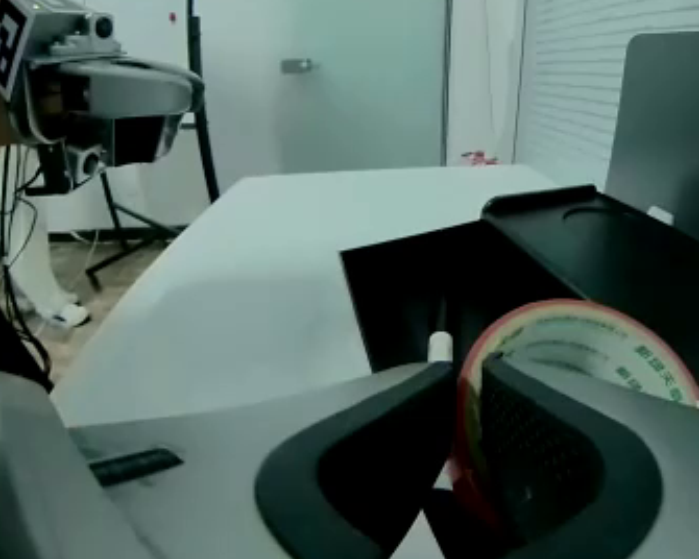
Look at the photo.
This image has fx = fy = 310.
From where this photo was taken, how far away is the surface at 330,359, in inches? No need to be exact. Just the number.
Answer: 9
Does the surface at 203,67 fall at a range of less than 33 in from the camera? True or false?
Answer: False
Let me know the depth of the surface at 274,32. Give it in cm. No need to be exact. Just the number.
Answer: 135
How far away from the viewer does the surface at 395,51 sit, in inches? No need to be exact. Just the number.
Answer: 49
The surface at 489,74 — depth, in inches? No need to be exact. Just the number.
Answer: 46
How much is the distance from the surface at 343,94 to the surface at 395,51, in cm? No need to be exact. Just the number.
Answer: 34
